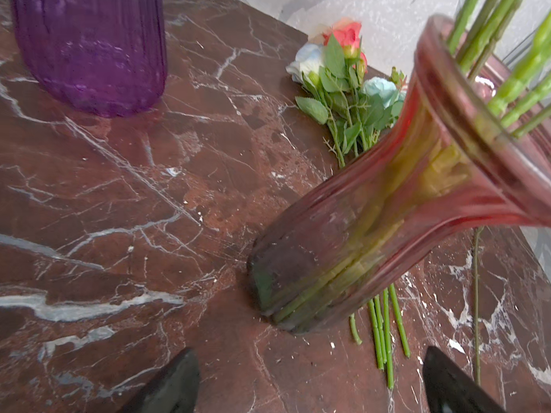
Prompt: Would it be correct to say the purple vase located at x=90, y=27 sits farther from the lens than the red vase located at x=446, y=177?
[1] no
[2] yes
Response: [2]

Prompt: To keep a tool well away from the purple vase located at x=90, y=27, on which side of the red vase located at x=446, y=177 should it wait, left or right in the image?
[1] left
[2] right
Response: [2]

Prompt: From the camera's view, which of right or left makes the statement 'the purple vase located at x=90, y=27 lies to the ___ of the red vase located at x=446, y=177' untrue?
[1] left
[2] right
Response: [2]

